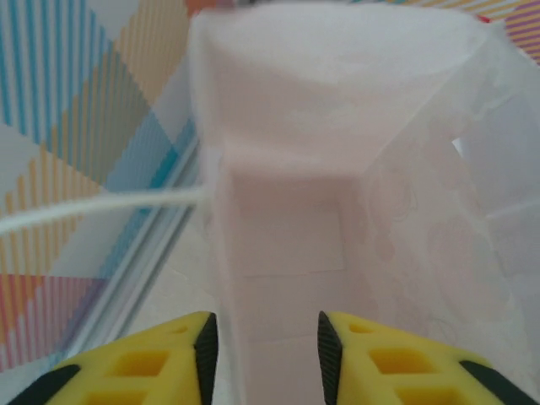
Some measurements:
(1) How much more must the gripper move forward for its fingers to be level with the paper bag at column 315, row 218?
A. 0.075 metres
B. 0.465 metres
C. 0.138 metres
D. 0.253 metres
Solution: D
(2) what sideways move puts the gripper in line with the paper bag?
A. right by 0.056 metres
B. left by 0.056 metres
Solution: A
